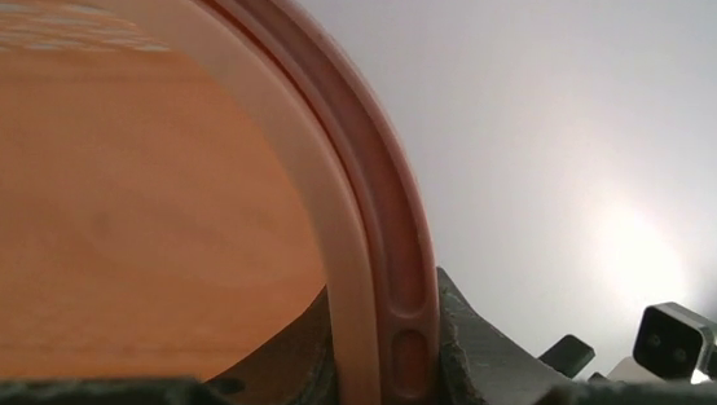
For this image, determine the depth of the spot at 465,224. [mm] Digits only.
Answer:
580
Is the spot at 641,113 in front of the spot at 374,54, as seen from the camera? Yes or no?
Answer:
no
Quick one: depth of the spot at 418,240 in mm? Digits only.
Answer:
95
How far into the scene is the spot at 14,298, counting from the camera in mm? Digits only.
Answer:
217
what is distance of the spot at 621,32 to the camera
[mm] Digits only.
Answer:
537
